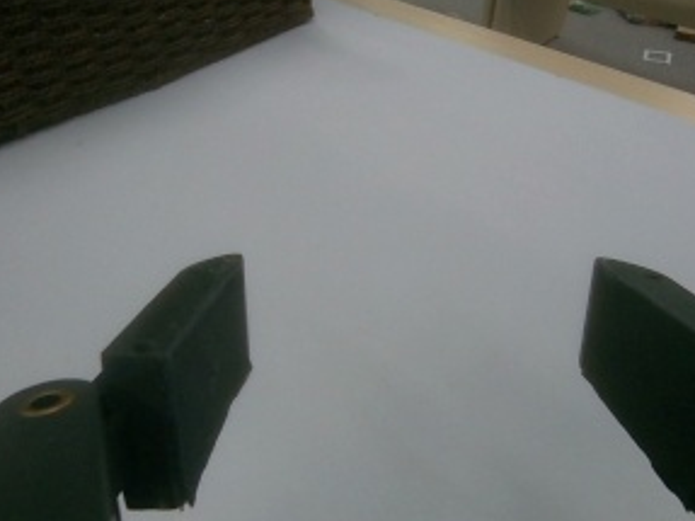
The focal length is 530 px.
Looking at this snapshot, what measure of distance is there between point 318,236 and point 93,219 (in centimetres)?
12.7

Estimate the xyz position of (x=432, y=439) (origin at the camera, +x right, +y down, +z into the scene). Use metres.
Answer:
(0.032, 0.068, 0.200)

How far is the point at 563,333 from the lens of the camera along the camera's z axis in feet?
0.77

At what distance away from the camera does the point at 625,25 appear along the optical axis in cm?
216.7

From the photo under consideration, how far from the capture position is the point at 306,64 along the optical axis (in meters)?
0.43

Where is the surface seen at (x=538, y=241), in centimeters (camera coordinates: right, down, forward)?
(10.2, -1.0, 27.6)

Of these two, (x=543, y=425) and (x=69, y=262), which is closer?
(x=543, y=425)

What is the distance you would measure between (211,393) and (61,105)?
0.36 metres

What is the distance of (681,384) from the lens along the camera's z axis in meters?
0.08

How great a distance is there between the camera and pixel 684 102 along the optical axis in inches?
16.81

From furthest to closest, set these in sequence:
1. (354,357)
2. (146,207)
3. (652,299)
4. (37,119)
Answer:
(37,119) → (146,207) → (354,357) → (652,299)

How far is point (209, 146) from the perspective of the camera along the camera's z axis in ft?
1.13

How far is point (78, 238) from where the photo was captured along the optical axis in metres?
0.28

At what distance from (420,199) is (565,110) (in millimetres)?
159

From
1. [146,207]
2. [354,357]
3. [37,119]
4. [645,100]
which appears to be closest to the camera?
[354,357]

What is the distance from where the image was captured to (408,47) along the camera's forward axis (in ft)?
1.50

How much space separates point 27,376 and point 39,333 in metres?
0.02

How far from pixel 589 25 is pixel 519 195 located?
2297 mm

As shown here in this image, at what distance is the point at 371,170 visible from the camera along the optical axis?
0.32 metres

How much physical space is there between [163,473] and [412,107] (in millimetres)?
346

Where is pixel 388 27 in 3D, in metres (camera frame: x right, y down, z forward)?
(0.039, -0.217, 0.485)

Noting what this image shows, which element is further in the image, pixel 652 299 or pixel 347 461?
pixel 347 461

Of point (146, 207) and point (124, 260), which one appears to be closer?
point (124, 260)
